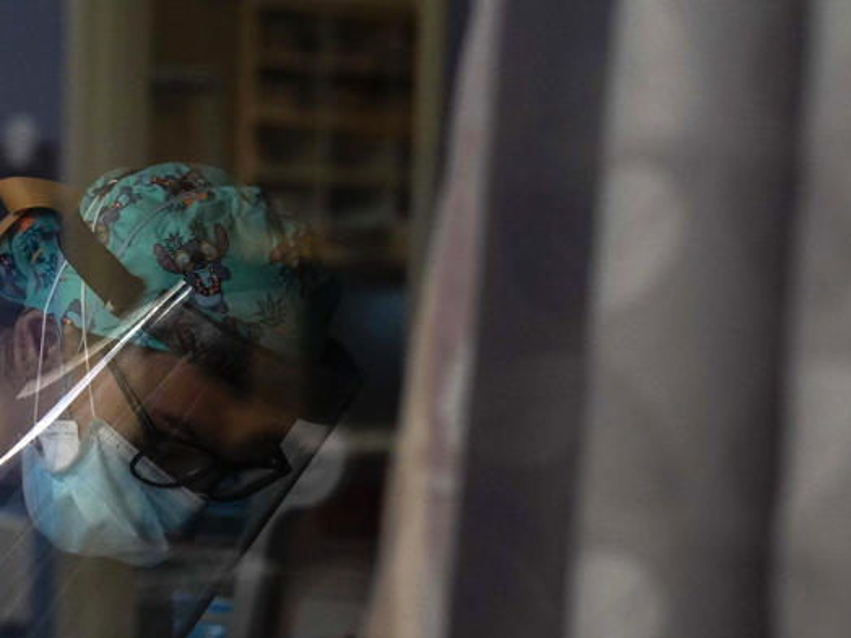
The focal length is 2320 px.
Question: Camera distance of the eyeglasses?
(A) 2.52 m (B) 3.61 m (C) 1.22 m (D) 1.75 m
Answer: D

Question: Give me the direct distance from the eyeglasses seen at (195, 460) to the floral patterned scrub cap seen at (159, 260).
(A) 0.08 m (B) 0.15 m
Answer: B

Question: Could you tell me how far apart the blue surgical mask seen at (101, 497) and the spot at (538, 208) really are?
(A) 0.49 m (B) 0.30 m
Answer: A

Question: So is the floral patterned scrub cap seen at (159, 260) further from the camera than 3.4 m, would you say?
(A) No (B) Yes
Answer: A

Question: ok so the spot at (616, 528) and the blue surgical mask seen at (101, 497), which one is further away from the camera in this shot
(A) the spot at (616, 528) (B) the blue surgical mask seen at (101, 497)
Answer: B

